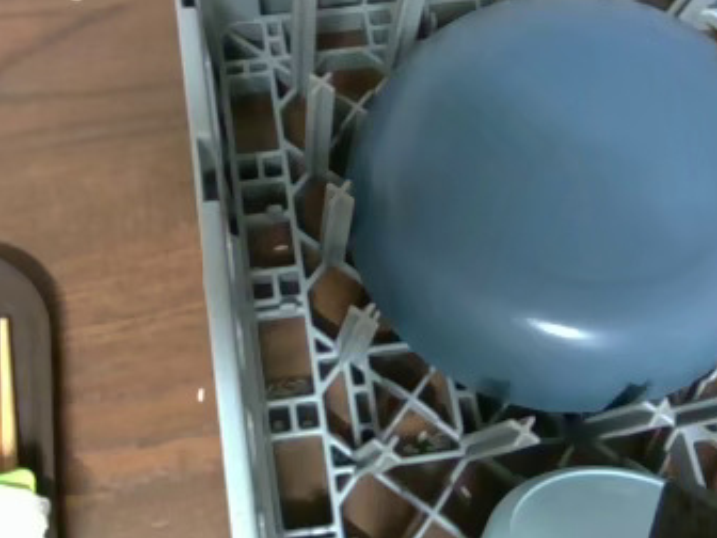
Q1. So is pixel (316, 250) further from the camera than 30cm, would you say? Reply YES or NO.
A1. YES

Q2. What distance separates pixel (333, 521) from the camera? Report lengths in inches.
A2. Its depth is about 12.5in.

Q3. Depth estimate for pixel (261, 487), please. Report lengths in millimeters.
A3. It's about 260mm away.

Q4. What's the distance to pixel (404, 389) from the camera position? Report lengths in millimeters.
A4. Around 339mm.

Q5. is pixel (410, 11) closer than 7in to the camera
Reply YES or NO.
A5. NO

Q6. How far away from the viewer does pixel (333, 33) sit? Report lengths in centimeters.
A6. The camera is 41.4cm from pixel (333, 33).

